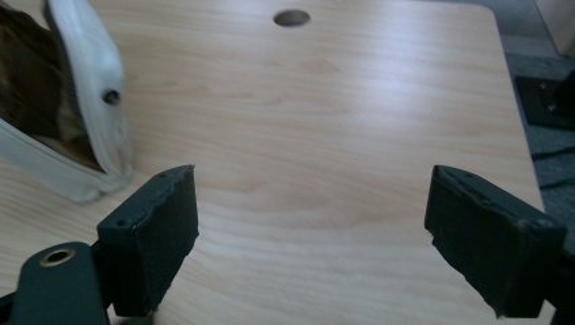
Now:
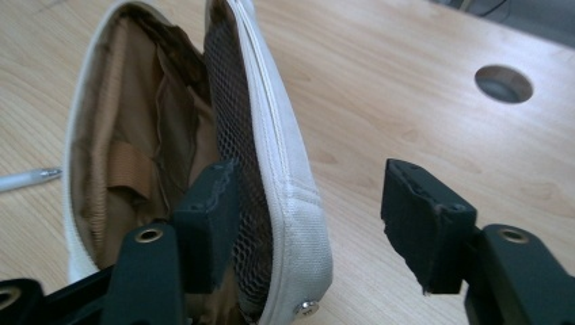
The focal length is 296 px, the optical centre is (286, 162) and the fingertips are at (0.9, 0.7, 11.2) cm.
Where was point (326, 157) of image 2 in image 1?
[169, 83]
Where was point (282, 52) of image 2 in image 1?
[129, 34]
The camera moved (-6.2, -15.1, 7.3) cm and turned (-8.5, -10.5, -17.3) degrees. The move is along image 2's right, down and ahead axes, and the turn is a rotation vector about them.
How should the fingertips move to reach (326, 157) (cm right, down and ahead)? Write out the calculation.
Same point in image 1: (169, 83)
Lens distortion: small
Corrected for the turn = (169, 83) rotated by (8.5, 10.5, 17.3) degrees = (258, 15)
Parallax in y = 15 - 157 = -142 px
Pixels from centre = 15 - 162 = -147 px
Depth = (focal length × move down - pixels from centre × move ahead) / parallax = (296 × (-15.1) - (-147) × 7.3) / (-142) = (-4469.6 - (-1073.1)) / (-142) = -3396.5 / (-142) = 23.9 cm
Right of the camera = (x - centre x) × depth / focal length = (326 - 286) × 23.9 / 296 = 3.2 cm
Down from the camera = (y - centre y) × depth / focal length = (157 - 162) × 23.9 / 296 = -0.4 cm
From the fingertips = (right, down, depth) - fingertips = (3.2, -0.4, 23.9) - (0.9, 0.7, 11.2) = (2.3, -1.1, 12.7) cm
Would closing now pinch that exact spot? no
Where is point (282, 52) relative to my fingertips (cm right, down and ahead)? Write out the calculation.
Same point in image 1: (129, 34)
Lens distortion: small
Corrected for the turn = (129, 34) rotated by (8.5, 10.5, 17.3) degrees = (233, -46)
Parallax in y = -46 - 52 = -98 px
Pixels from centre = -46 - 162 = -208 px
Depth = (focal length × move down - pixels from centre × move ahead) / parallax = (296 × (-15.1) - (-208) × 7.3) / (-98) = (-4469.6 - (-1518.4)) / (-98) = -2951.2 / (-98) = 30.1 cm
Right of the camera = (x - centre x) × depth / focal length = (282 - 286) × 30.1 / 296 = -0.4 cm
Down from the camera = (y - centre y) × depth / focal length = (52 - 162) × 30.1 / 296 = -11.2 cm
From the fingertips = (right, down, depth) - fingertips = (-0.4, -11.2, 30.1) - (0.9, 0.7, 11.2) = (-1.3, -11.9, 18.9) cm
Would closing now pinch that exact spot? no
